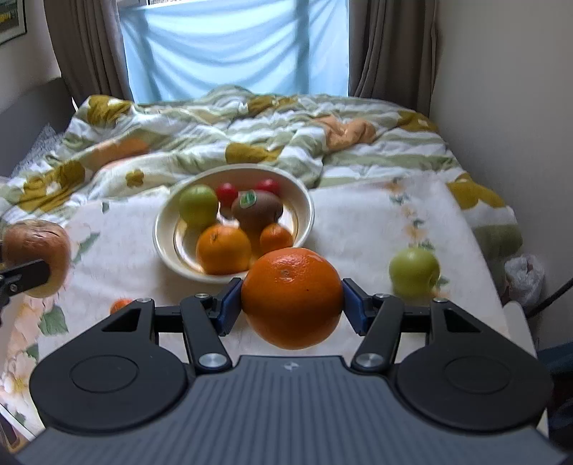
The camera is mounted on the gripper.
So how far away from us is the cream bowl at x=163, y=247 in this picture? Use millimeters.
281 mm.
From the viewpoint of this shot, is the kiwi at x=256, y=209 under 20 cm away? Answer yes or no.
No.
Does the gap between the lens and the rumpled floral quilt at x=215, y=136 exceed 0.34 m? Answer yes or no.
Yes.
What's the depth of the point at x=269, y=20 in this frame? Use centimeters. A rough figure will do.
112 cm.
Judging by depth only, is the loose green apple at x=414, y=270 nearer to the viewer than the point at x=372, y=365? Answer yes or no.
No.
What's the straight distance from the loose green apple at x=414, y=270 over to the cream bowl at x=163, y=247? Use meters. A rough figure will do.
0.27 m.
